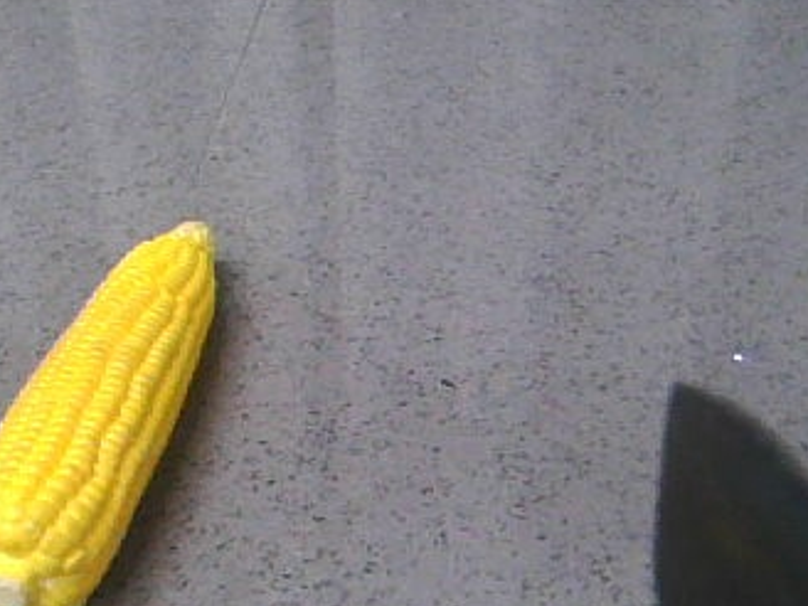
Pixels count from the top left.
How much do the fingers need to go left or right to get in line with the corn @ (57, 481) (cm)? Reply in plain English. Around 7.3 cm to the left.
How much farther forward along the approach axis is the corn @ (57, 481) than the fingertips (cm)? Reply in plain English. I'd say 19.6 cm.
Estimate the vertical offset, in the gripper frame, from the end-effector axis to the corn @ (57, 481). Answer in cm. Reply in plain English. Go 12.6 cm down.
